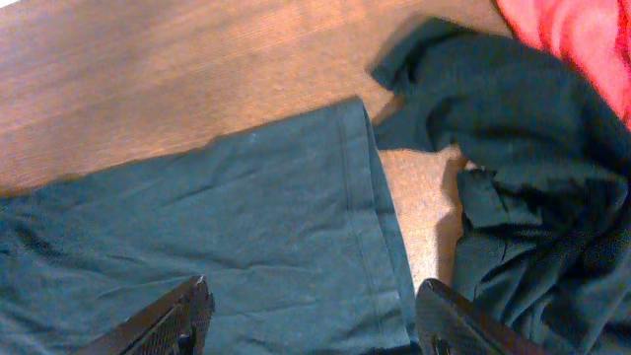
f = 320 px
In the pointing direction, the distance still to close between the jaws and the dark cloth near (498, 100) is 192 mm.
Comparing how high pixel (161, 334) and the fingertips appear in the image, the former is lower.
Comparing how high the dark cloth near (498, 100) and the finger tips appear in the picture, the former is higher.
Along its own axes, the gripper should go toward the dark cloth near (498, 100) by 151 mm to the right and 20 mm up.
